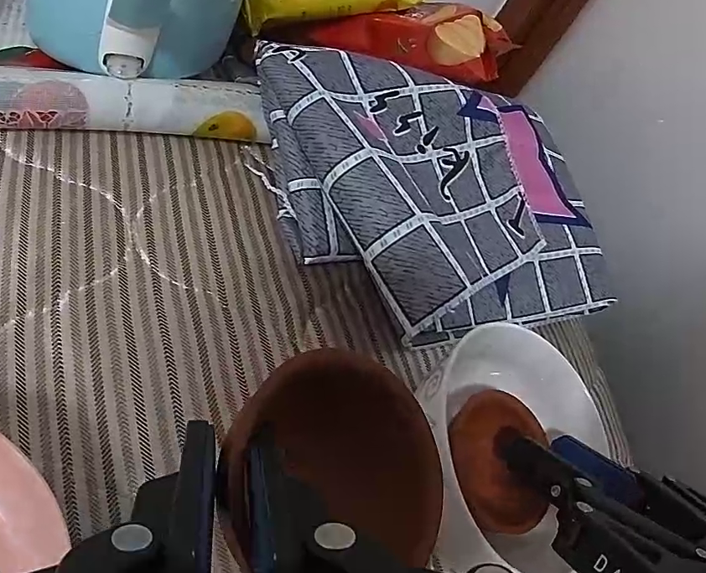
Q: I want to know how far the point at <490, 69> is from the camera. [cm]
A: 33.3 cm
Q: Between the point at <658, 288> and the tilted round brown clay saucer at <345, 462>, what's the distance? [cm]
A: 45.0 cm
